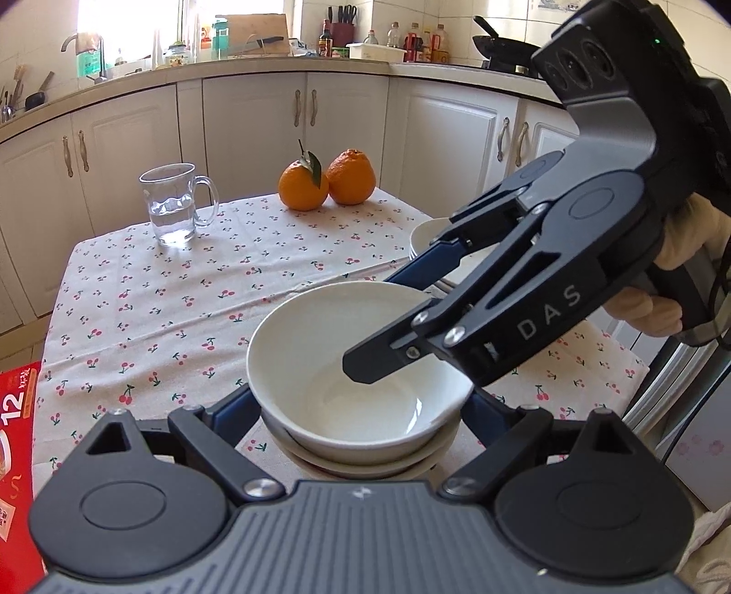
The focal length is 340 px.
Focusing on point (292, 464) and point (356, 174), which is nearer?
point (292, 464)

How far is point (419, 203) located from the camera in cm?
131.9

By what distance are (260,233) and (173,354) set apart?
9.27 inches

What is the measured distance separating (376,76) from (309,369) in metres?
1.356

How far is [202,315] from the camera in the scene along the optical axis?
303 millimetres

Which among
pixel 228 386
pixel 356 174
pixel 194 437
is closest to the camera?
pixel 194 437

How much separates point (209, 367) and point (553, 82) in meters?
0.300

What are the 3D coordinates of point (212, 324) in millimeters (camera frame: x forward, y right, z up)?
(294, -139, -16)

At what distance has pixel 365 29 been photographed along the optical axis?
1213 millimetres

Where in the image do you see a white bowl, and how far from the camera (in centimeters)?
(311,347), 18.4 centimeters

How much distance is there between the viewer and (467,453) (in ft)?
0.687

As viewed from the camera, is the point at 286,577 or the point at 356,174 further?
the point at 356,174

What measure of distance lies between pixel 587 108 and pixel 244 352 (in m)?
0.287

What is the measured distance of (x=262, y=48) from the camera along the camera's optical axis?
1149 millimetres

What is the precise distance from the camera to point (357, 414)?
171 millimetres

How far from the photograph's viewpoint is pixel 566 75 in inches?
4.12

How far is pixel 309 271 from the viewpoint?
1.227 ft

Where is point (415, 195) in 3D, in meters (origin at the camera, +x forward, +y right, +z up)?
(1.318, 0.217, 0.452)
